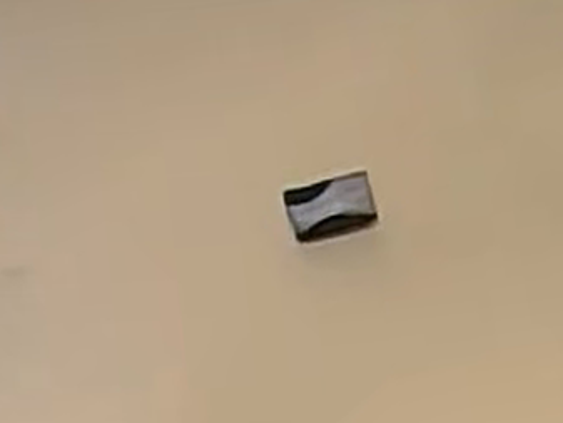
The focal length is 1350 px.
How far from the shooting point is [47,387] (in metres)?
0.328

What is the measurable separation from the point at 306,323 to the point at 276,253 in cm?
1.9

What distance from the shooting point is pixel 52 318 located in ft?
1.096

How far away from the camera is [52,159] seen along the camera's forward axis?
0.351 m

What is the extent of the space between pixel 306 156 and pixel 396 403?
0.066m

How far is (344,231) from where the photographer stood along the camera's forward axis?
345mm

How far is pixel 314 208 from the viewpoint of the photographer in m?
0.344

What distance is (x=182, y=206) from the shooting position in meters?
0.345

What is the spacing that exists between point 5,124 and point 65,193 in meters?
0.026

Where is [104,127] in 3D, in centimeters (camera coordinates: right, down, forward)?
(-4.7, -2.2, 35.3)

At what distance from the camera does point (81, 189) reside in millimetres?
345

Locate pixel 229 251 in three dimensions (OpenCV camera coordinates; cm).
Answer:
(-1.3, 1.0, 34.2)

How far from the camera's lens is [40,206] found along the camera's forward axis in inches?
13.61

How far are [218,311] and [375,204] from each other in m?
0.049

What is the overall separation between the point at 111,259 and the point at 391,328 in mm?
72

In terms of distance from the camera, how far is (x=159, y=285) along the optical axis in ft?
1.112

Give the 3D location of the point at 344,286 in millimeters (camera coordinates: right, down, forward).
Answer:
(16, 19, 341)
